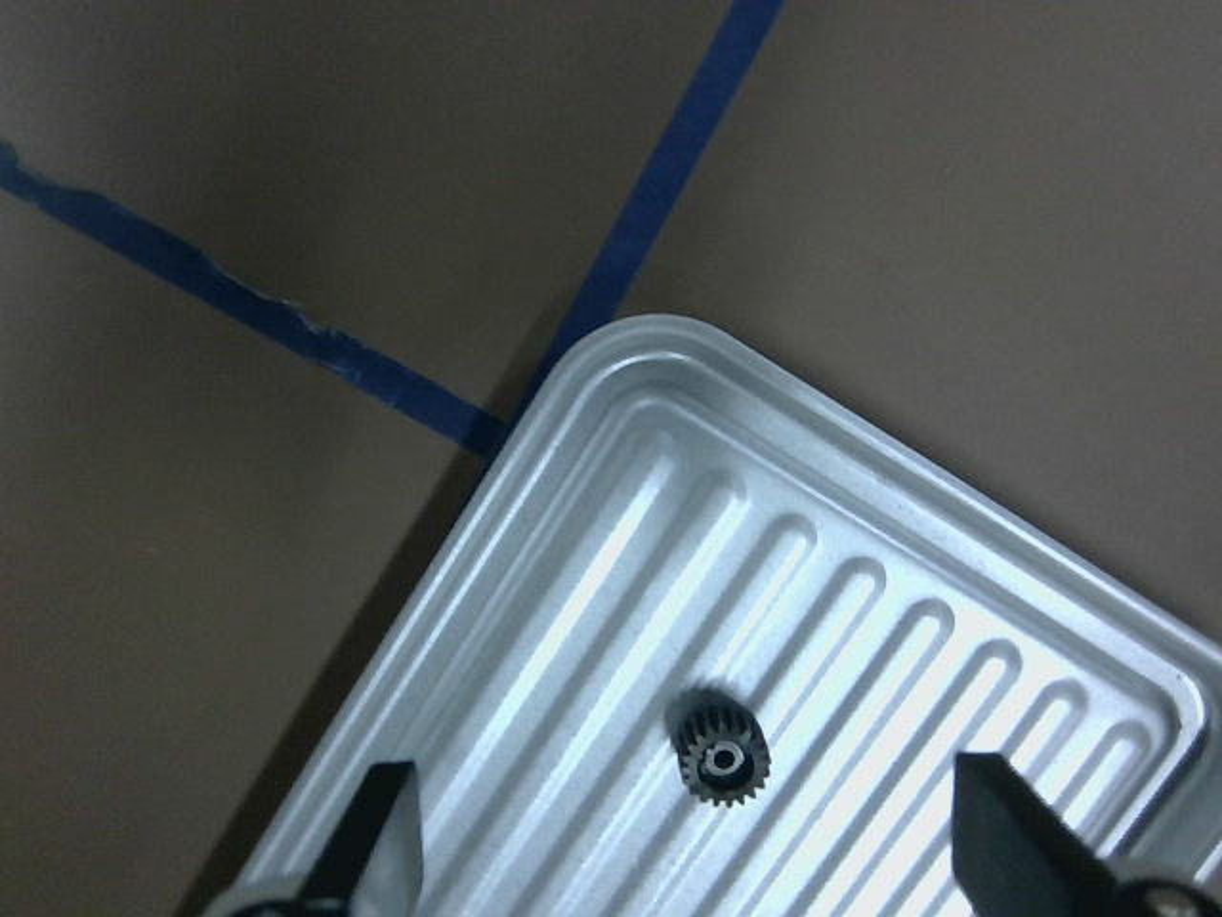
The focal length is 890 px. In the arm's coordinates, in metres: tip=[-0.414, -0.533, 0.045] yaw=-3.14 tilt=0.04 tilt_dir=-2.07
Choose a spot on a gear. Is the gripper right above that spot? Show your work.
Gear: pixel (718, 736)
Where the gripper would land: (660, 682)
Error right in the image ~ 0.013 m
Error up in the image ~ -0.009 m
Image right, in the arm's axes = (cos(yaw), sin(yaw)) = (cos(-3.14), sin(-3.14)) = (-1.000, -0.002)
Image up, in the arm's axes = (-sin(yaw), cos(yaw)) = (0.002, -1.000)
Move = error right * image right + error up * image up = 0.013 * (-1.000, -0.002) + (-0.009) * (0.002, -1.000) = (-0.013, 0.009) m
Goal = tip + move = (-0.414, -0.533) + (-0.013, 0.009) = (-0.427, -0.524) m
Length of the move = sqrt((-0.013)**2 + 0.009**2) = 0.016 m
Lined up (within 0.02 m)? 0.016 < 0.02, so yes
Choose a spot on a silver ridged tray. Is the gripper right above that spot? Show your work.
Silver ridged tray: pixel (684, 524)
Where the gripper would land: (660, 682)
Error right in the image ~ 0.007 m
Error up in the image ~ 0.039 m
Image right, in the arm's axes = (cos(yaw), sin(yaw)) = (cos(-3.14), sin(-3.14)) = (-1.000, -0.002)
Image up, in the arm's axes = (-sin(yaw), cos(yaw)) = (0.002, -1.000)
Move = error right * image right + error up * image up = 0.007 * (-1.000, -0.002) + 0.039 * (0.002, -1.000) = (-0.007, -0.039) m
Goal = tip + move = (-0.414, -0.533) + (-0.007, -0.039) = (-0.421, -0.572) m
Length of the move = sqrt((-0.007)**2 + (-0.039)**2) = 0.040 m
Lined up (within 0.02 m)? 0.040 >= 0.02, so no
